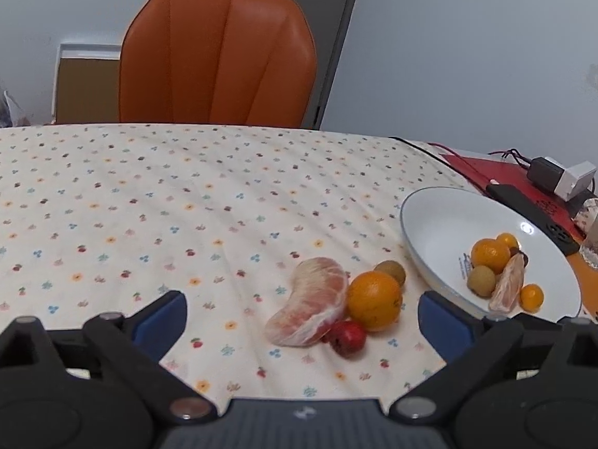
1. To shove the white plate seen at x=442, y=221 toward the middle of the image, which side of it do you press on, right or left?
right
2. Which vertical edge of the picture, right or left, is nearest to the white plate seen at x=442, y=221?
right
